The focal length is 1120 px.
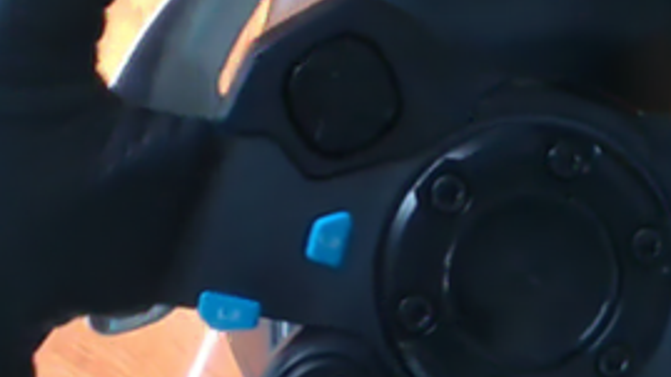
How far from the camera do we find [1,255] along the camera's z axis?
9.16 inches

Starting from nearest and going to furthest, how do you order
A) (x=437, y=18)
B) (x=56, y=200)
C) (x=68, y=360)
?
(x=56, y=200) → (x=437, y=18) → (x=68, y=360)

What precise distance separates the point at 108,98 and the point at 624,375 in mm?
133

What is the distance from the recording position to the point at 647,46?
320 mm

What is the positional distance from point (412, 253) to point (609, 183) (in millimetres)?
48

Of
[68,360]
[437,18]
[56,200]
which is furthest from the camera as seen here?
[68,360]

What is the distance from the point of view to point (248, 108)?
255 mm

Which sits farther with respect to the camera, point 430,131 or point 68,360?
point 68,360

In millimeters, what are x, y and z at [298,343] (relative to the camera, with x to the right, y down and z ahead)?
(-9, 36, 259)

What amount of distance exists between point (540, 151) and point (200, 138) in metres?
0.077

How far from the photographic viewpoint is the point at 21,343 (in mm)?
238

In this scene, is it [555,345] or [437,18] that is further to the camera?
[437,18]

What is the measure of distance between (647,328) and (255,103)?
0.105 metres

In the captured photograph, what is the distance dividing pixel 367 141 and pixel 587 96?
0.053 m

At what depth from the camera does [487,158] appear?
10.07 inches

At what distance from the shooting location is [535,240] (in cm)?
26.0

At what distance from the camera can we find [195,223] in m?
0.256

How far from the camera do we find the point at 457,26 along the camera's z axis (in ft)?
1.019

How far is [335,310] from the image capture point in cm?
25.9

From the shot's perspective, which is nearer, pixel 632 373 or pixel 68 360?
pixel 632 373

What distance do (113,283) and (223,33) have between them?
0.218 ft

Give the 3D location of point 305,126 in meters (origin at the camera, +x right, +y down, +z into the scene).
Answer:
(-0.007, -0.014, 0.255)

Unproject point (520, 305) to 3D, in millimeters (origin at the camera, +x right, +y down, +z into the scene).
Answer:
(43, 27, 261)
